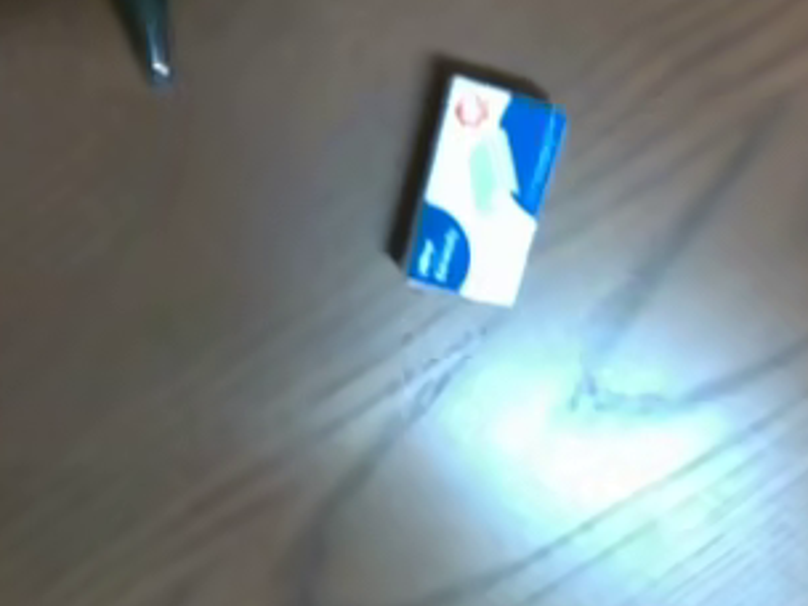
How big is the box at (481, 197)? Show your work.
Real size ≈ 5.1 cm
Edges: (457, 293), (509, 92)
Size in the image = √((509 - 457)² + (293 - 92)²) = 208 px
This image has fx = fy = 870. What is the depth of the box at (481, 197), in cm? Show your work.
Distance = focal length · real size / size in the image = 870 · 5.1 / 208 = 21.3 cm
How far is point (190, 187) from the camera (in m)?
0.214
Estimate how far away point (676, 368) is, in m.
0.264
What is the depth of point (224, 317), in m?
0.227
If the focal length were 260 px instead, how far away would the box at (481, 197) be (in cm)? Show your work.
Distance = focal length · real size / size in the image = 260 · 5.1 / 208 = 6.4 cm
